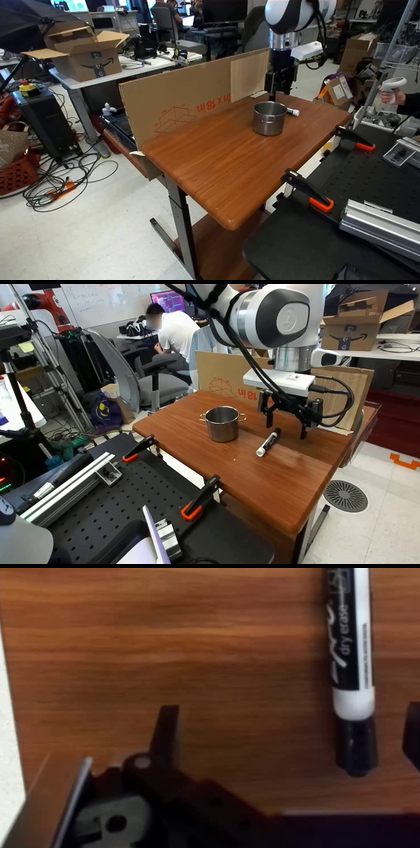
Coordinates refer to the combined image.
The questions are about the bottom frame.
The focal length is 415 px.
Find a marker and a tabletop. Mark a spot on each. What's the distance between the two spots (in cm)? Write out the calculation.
Marker: pixel (350, 629), depth ~ 15.9 cm
Tabletop: pixel (200, 607), depth ~ 17.5 cm
Gap in the image plane ~ 6.0 cm
Depth gap = 17.5 - 15.9 = 1.6 cm
Straight-line distance = sqrt(gap in the image plane**2 + depth gap**2) = sqrt(6.0**2 + 1.6**2) = 6.2 cm
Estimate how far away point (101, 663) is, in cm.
18.3
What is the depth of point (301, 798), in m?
0.198
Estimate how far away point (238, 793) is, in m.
0.198
